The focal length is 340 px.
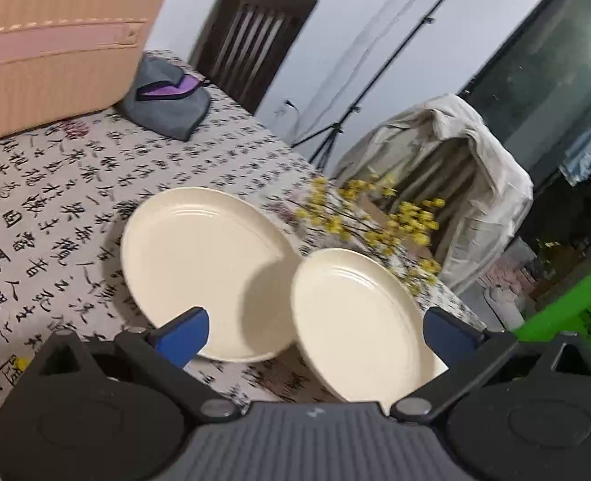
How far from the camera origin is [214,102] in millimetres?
566

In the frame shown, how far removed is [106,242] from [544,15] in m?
2.10

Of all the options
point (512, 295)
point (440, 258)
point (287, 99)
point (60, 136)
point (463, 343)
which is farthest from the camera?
point (512, 295)

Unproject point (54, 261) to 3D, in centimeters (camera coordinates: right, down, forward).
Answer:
(-21.8, 2.1, 24.6)

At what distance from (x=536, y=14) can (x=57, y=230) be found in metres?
2.09

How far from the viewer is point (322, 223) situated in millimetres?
466

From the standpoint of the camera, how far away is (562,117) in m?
1.38

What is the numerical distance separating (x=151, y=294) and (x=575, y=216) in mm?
3955

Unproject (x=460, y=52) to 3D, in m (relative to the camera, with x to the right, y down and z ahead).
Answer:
(0.822, -0.947, 1.350)

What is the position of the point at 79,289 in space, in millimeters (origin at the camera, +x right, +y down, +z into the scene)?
(-189, 44, 248)

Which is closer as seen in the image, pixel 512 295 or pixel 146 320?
pixel 146 320

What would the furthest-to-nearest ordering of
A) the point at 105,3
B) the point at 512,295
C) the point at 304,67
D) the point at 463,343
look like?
the point at 512,295
the point at 304,67
the point at 105,3
the point at 463,343

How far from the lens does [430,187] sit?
113.7 centimetres

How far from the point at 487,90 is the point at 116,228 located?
1.90 metres

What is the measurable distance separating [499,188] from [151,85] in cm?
105.6

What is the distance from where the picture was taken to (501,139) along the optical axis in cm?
163.7

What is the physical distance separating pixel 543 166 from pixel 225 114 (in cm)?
186.5

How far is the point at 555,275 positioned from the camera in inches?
120.14

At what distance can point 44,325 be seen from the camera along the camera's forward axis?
21.0 centimetres

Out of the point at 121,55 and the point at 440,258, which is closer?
the point at 121,55

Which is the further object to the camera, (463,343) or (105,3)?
(105,3)

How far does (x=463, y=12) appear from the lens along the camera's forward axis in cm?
118.7

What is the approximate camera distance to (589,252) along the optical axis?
279.4 cm
